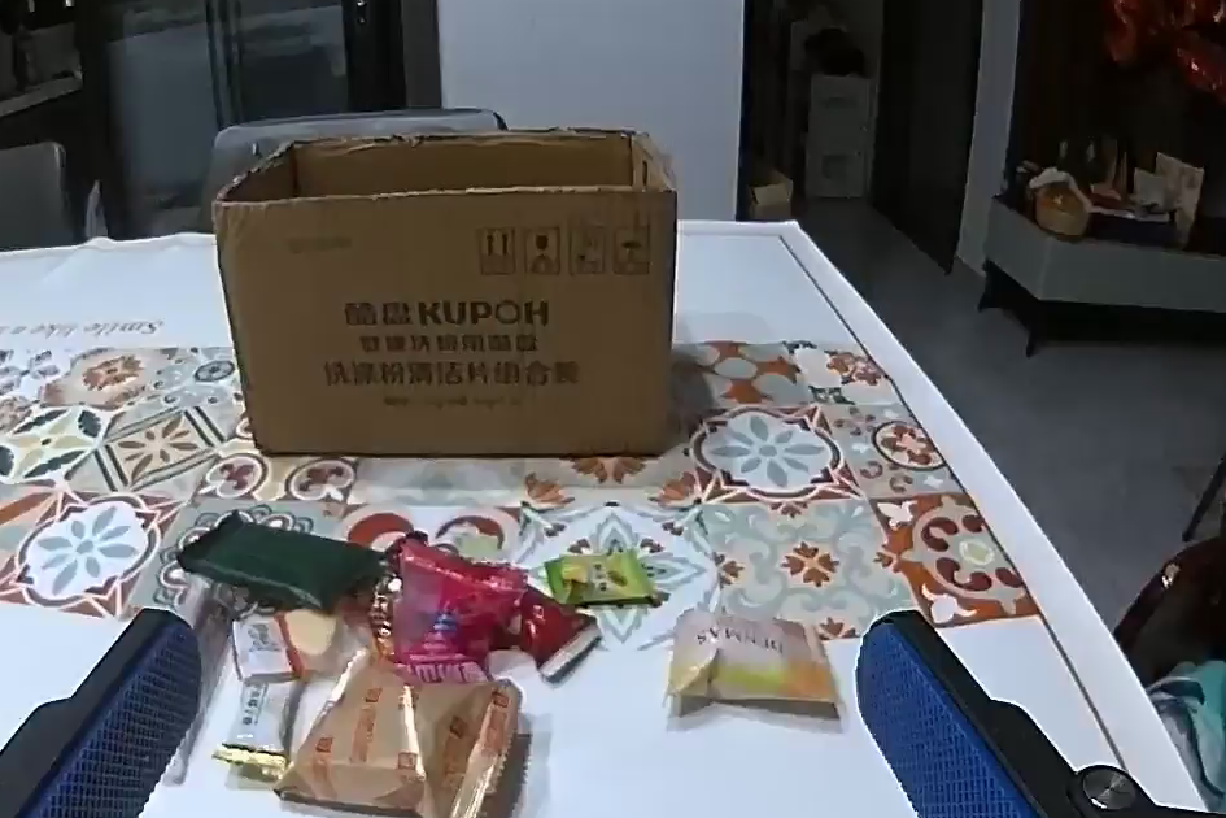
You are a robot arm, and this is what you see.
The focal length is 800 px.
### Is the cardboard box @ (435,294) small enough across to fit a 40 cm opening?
yes

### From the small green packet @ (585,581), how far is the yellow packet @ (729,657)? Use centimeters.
7.8

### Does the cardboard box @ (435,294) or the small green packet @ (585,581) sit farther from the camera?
cardboard box

